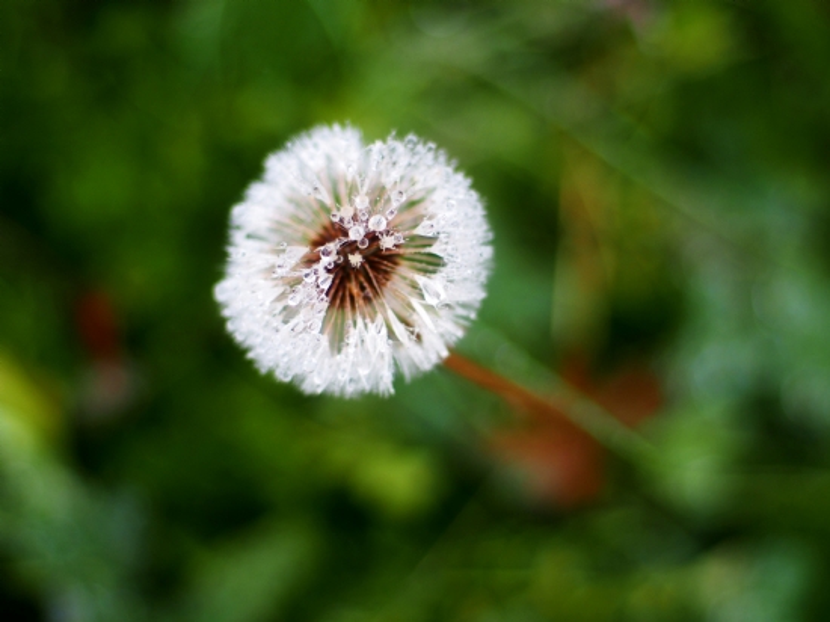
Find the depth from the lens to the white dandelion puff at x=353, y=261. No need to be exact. About 0.16 m from the camera.
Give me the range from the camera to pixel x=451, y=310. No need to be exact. Estimated at 0.16 m.
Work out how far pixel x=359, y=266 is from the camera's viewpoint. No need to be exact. Somewhere near 0.16 m.
